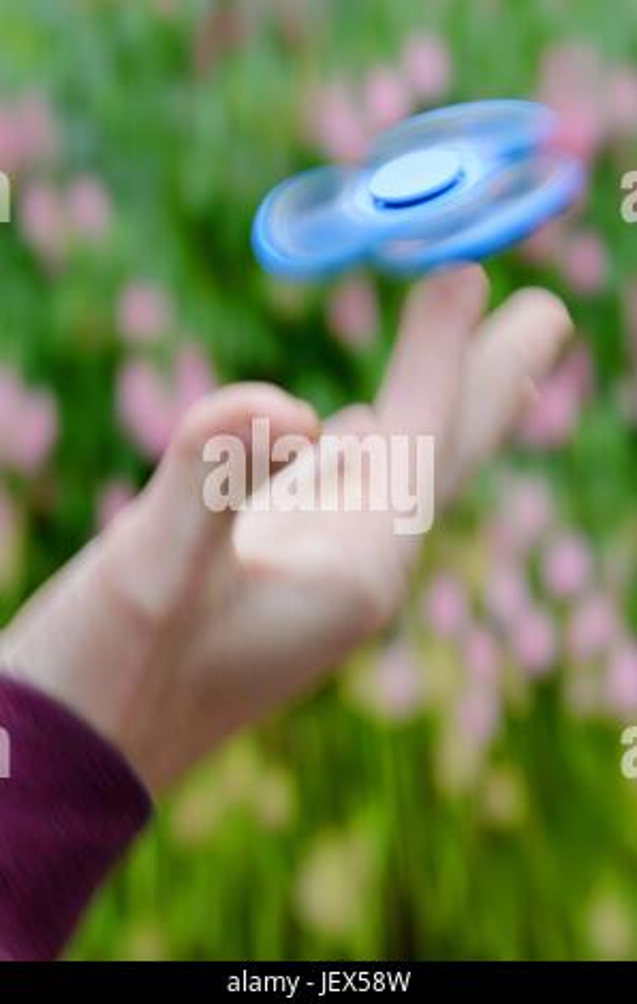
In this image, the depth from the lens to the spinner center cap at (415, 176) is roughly 60.4 centimeters.
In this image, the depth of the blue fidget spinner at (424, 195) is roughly 59.5 centimeters.
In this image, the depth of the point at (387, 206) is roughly 60.3 centimeters.
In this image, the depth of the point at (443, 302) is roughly 57.6 centimeters.
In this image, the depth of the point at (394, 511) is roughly 54.7 centimeters.
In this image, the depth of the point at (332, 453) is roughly 57.3 centimeters.
